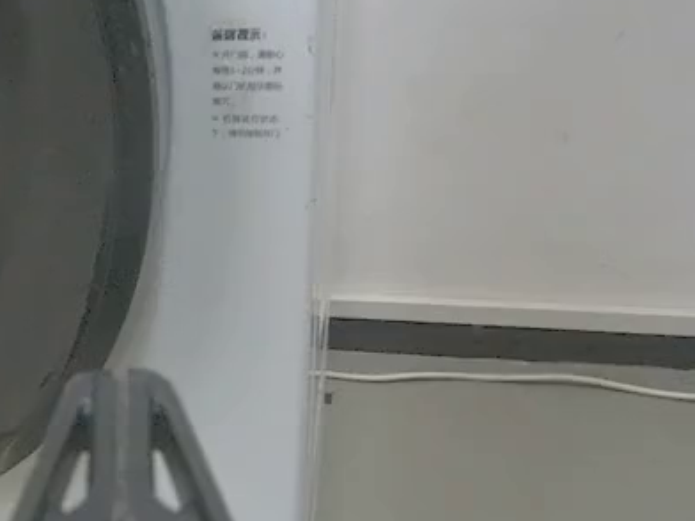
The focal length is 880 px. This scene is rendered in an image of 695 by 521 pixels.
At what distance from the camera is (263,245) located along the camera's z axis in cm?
40.0

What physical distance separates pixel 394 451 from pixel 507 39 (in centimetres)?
40.7

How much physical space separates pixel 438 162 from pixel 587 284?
207 millimetres

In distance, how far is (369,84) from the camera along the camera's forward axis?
3.018 ft

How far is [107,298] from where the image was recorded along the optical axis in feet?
1.20

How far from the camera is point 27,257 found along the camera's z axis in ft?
1.20

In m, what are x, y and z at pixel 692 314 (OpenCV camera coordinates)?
(0.344, 0.060, 1.014)

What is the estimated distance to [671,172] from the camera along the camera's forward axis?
954 millimetres

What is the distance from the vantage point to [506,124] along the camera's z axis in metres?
0.94

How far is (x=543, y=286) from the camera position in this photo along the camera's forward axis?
3.322 ft

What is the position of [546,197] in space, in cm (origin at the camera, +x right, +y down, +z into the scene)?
(19.1, -6.0, 96.8)

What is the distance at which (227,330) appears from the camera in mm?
421

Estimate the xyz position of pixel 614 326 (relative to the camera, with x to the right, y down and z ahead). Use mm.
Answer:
(271, 74, 1019)

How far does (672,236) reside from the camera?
0.98 metres

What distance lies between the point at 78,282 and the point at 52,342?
0.127 ft
